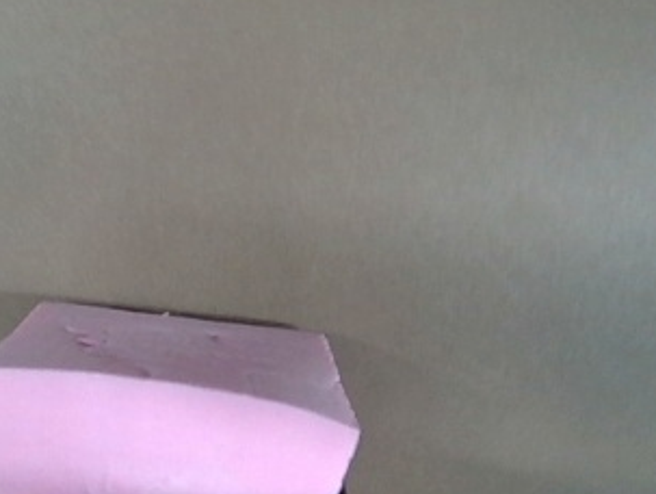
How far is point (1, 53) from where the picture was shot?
0.595 feet

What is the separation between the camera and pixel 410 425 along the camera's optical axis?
0.202 metres

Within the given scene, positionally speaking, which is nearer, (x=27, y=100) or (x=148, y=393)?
(x=148, y=393)

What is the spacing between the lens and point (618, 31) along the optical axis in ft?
0.658

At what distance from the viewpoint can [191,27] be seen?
0.613ft

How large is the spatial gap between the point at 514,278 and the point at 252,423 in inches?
3.67

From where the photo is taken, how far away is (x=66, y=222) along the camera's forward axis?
0.187m

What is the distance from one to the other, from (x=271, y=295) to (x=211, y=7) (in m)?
0.067

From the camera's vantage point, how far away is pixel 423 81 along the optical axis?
0.195 meters

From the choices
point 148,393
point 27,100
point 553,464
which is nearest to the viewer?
point 148,393

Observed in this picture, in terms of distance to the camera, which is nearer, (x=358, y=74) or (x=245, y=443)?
(x=245, y=443)

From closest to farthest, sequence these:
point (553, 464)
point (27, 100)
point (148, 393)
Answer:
1. point (148, 393)
2. point (27, 100)
3. point (553, 464)

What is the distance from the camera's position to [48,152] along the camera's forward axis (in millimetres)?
185

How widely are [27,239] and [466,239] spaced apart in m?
0.101

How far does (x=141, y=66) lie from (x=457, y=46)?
0.072 meters

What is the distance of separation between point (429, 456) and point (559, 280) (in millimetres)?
51

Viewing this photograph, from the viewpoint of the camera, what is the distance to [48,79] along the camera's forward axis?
0.601 ft

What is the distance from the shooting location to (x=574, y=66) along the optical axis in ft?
0.656

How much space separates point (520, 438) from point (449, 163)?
6.7cm

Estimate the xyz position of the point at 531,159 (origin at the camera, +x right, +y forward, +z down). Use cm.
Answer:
(4.6, 20.0, -2.0)

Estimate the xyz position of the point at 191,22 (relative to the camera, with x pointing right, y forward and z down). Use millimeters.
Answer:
(-31, 187, -51)

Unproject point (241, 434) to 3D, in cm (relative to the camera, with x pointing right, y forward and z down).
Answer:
(-1.3, 12.9, 2.9)

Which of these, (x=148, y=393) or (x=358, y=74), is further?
(x=358, y=74)
